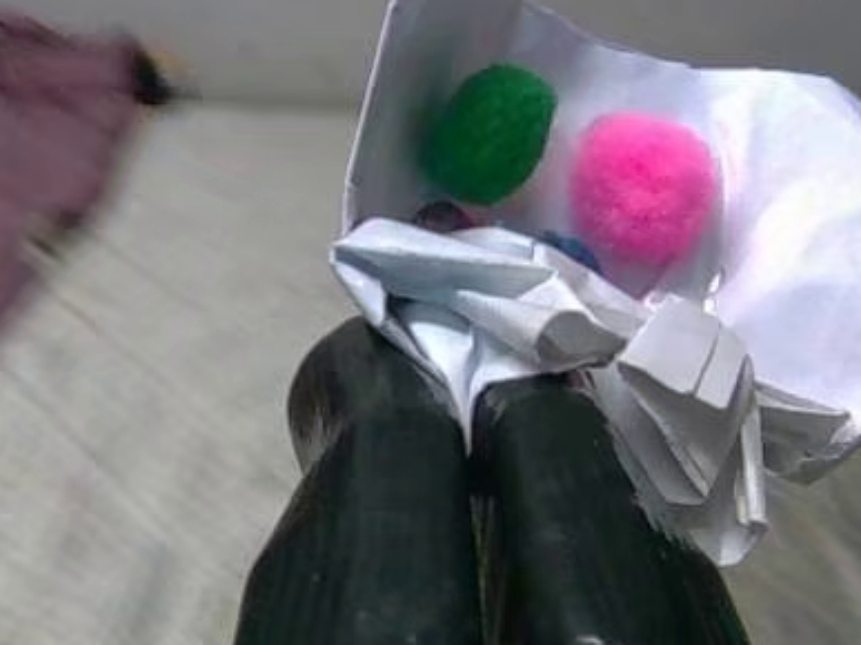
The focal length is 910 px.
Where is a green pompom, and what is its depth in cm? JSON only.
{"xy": [488, 130], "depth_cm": 12.2}
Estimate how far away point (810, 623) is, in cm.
59.0
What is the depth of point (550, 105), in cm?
12.9
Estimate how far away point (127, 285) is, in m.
0.913
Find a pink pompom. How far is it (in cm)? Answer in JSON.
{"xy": [644, 183], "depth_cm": 13.1}
